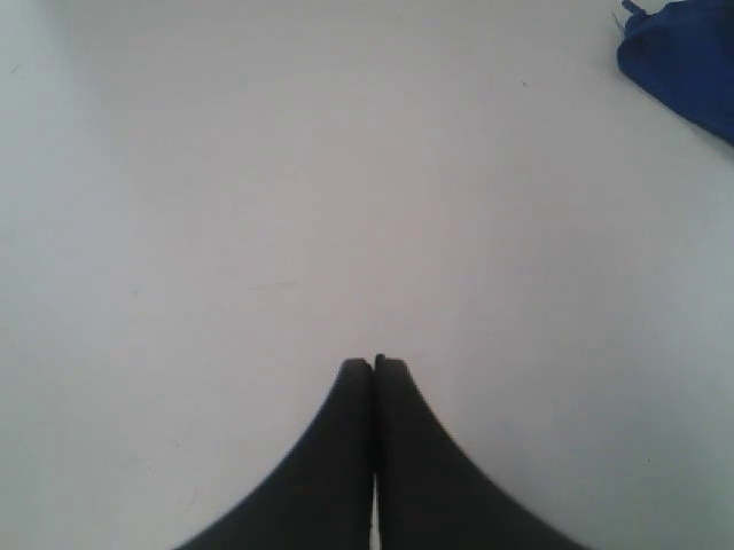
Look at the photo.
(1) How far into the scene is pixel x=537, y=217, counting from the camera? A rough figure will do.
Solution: Approx. 30 cm.
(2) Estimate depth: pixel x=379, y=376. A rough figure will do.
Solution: Approx. 11 cm.
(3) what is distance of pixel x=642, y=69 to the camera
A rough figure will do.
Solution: Approx. 38 cm.
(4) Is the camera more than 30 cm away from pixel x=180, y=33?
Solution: Yes.
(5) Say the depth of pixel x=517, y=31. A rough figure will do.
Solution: Approx. 43 cm.
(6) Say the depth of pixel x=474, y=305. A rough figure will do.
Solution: Approx. 26 cm.
